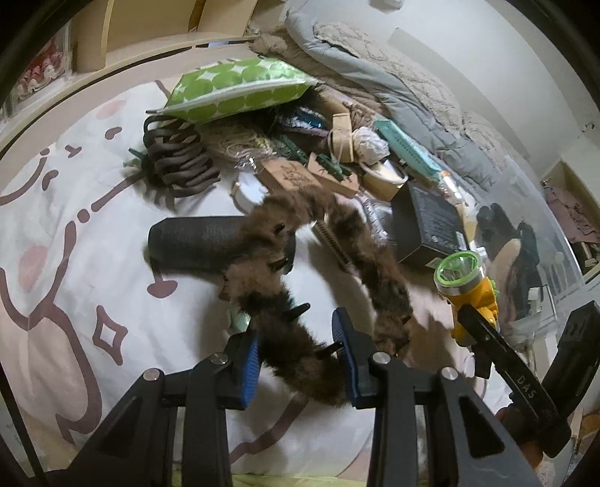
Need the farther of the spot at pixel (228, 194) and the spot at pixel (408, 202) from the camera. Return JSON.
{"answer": "spot at pixel (408, 202)"}
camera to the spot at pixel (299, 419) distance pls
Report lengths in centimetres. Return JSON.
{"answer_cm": 13.2}
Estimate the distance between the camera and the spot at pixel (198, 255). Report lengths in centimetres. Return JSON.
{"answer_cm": 14.5}
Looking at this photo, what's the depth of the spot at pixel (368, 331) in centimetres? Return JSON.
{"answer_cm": 19.1}
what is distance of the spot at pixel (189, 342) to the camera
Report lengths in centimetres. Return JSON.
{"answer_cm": 12.8}
